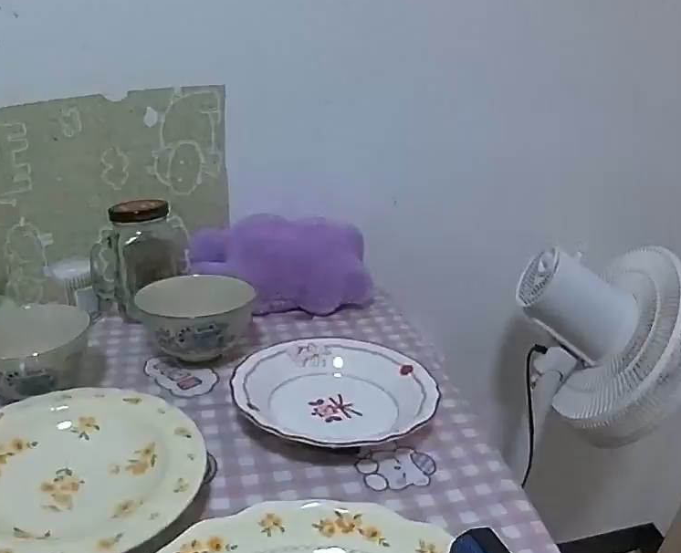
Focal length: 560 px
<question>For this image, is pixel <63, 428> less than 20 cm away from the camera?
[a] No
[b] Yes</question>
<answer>[a]</answer>
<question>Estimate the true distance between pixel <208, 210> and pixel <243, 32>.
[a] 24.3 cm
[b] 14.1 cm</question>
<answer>[a]</answer>
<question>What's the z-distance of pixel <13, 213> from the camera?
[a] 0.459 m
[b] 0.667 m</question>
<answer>[b]</answer>
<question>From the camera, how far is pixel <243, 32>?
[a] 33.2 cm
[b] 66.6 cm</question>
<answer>[b]</answer>
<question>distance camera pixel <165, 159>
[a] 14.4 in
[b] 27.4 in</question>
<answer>[b]</answer>
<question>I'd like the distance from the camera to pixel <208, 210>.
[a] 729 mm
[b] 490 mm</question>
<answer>[a]</answer>
